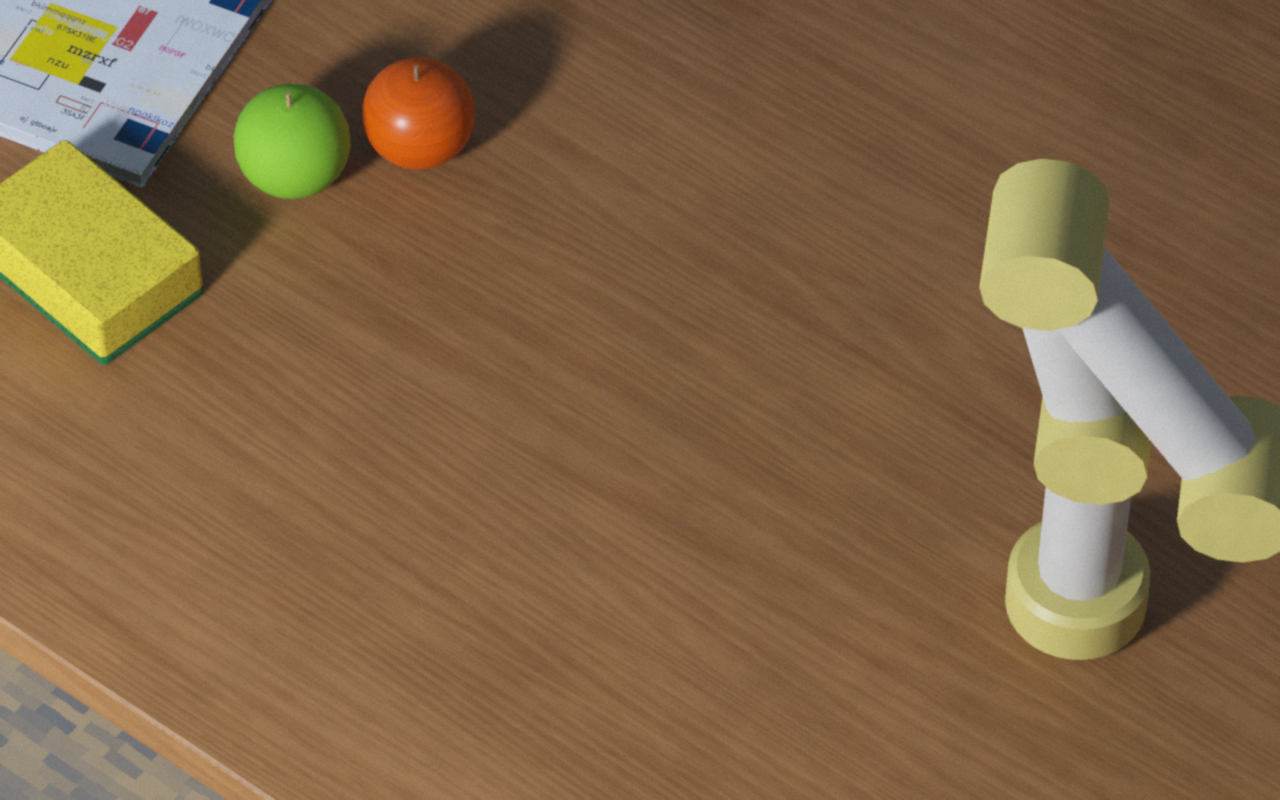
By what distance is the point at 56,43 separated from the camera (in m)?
2.921

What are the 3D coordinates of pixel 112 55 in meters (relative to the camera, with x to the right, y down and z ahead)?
(-0.295, -0.192, 2.916)

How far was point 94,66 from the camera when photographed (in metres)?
2.911

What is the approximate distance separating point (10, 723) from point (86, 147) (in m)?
0.894

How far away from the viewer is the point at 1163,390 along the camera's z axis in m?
2.493

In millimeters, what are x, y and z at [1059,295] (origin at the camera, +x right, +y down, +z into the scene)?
(197, -49, 2455)

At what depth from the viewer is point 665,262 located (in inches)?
111.81

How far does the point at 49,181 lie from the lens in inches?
111.22

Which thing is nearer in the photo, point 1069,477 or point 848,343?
point 1069,477

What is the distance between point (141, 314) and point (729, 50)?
0.379m

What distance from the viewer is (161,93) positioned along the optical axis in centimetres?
289.9

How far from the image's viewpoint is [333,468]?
2.755m

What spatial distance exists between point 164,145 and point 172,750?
0.389m

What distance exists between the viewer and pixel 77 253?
2794mm

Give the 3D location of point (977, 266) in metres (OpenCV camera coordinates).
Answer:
(0.183, -0.073, 2.838)

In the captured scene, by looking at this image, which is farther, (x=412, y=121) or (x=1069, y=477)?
(x=412, y=121)

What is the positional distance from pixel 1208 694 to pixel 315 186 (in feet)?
1.854

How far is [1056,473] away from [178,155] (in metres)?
0.587

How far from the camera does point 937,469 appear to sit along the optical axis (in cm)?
275.4

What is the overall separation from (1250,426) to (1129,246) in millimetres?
335
